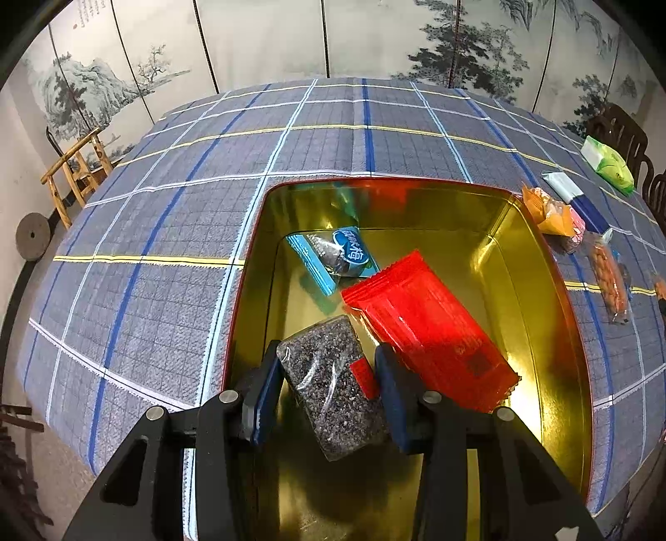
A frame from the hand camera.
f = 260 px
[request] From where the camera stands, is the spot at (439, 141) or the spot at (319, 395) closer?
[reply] The spot at (319, 395)
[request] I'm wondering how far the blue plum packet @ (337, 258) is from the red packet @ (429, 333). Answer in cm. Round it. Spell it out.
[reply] Seven centimetres
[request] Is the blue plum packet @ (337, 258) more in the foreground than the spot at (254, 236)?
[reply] No
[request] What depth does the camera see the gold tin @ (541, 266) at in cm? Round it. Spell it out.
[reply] Twelve centimetres
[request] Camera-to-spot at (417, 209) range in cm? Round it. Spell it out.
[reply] Seventeen centimetres
